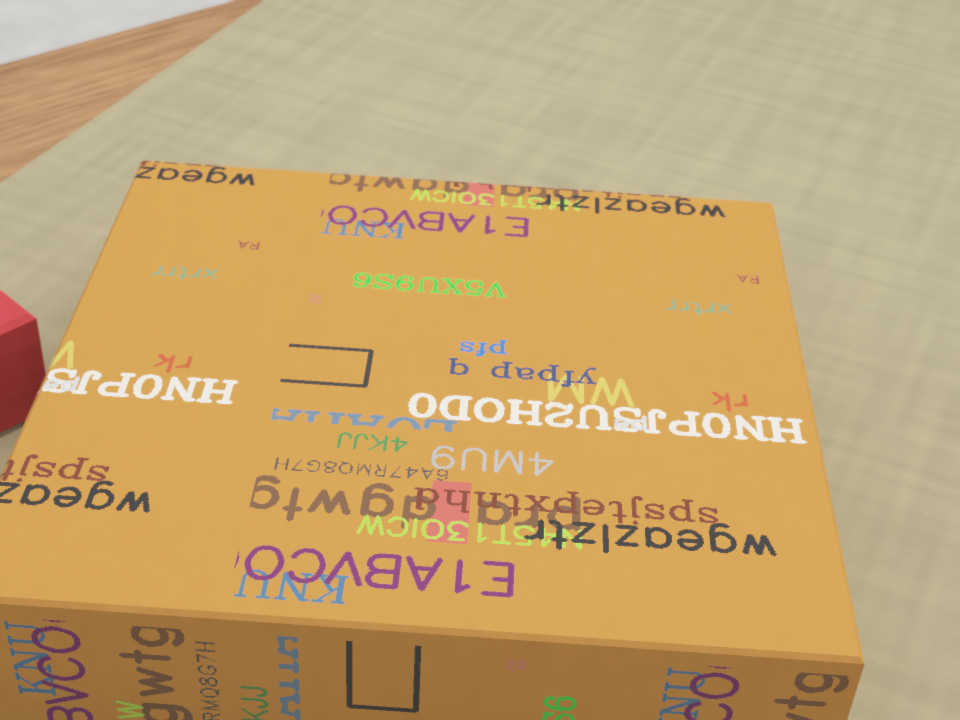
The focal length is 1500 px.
From the camera's point of view, is the surface at x=36, y=558 more than 6 inches away? yep
Is the surface at x=810, y=615 less than 4.4 inches out from the lens? nope
Does the surface at x=753, y=114 appear closer to the camera than the surface at x=848, y=536 in this picture? nope
Can you measure the surface at x=36, y=558 to the surface at x=303, y=442 (inches)? 2.0 inches
Estimate, in the real 3D scene, the distance from the surface at x=848, y=536 to the surface at x=136, y=362. Give it in inches. 5.7 inches
Please give distance of the surface at x=277, y=385 from the surface at x=810, y=615. Give it in inches. 4.2 inches
If I'm looking through this camera, how far away is the surface at x=303, y=442 (inches)? 10.5 inches
depth of the surface at x=277, y=385
Give it in inches. 11.0 inches
